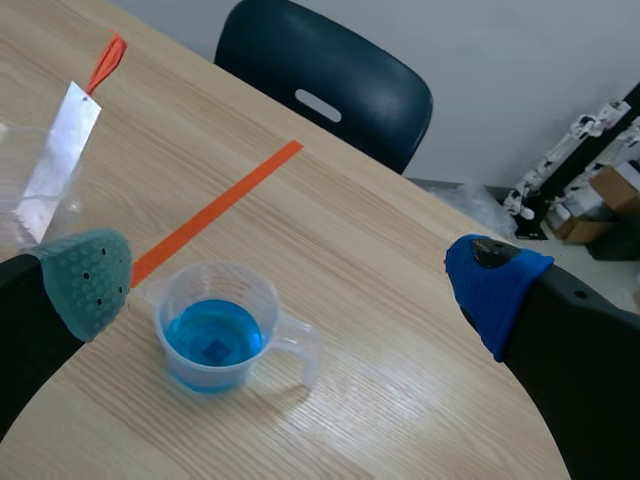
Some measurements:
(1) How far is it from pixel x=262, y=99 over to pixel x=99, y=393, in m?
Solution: 0.480
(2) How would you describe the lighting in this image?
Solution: The scene is evenly lit, with a soft glare on part of the tabletop.
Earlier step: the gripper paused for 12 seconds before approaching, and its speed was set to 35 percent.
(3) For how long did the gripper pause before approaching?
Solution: 12 seconds
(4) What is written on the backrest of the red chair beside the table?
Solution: The chair is dark blue, not red, and no writing is visible on its backrest.
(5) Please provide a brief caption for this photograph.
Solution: Measuring cup of blue liquid on a wooden table
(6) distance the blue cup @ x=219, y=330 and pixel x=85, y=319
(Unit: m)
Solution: 0.264
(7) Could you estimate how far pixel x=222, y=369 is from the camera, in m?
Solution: 0.281
